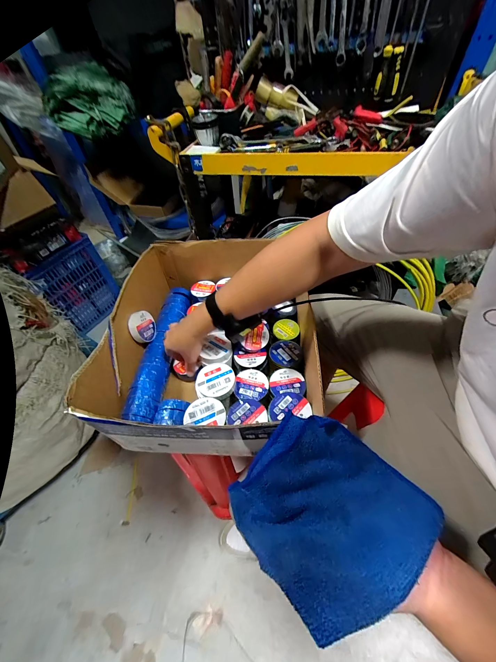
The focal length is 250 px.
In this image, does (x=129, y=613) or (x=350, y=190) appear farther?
(x=350, y=190)

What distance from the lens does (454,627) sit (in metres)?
0.183

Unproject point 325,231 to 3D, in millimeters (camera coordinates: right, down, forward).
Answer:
(92, -119, 299)

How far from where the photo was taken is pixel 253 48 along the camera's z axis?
0.619 meters

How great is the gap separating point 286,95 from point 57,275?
1.028 meters

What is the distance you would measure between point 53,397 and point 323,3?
1.158 metres

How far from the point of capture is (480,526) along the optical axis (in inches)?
10.21

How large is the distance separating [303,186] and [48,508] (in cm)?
157.0

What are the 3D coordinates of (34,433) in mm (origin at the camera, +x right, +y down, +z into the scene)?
(-525, 252, 616)

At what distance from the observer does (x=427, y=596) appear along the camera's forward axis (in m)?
0.187

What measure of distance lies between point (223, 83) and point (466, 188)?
828mm

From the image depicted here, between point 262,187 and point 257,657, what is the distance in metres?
1.628

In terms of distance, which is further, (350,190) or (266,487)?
(350,190)

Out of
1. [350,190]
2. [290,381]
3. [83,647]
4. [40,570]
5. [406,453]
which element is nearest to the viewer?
[406,453]

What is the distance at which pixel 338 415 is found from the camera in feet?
2.071

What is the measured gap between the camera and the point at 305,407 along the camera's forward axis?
0.392 metres

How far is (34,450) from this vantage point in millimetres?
633

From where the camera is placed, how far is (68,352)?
72.2 centimetres

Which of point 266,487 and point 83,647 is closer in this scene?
point 266,487

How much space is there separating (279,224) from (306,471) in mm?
719

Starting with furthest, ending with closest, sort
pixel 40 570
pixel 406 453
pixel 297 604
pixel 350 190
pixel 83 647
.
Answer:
pixel 350 190 > pixel 40 570 > pixel 83 647 > pixel 406 453 > pixel 297 604

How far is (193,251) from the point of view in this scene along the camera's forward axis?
0.610 metres

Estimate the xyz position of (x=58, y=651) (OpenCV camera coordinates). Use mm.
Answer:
(-449, 761, 593)
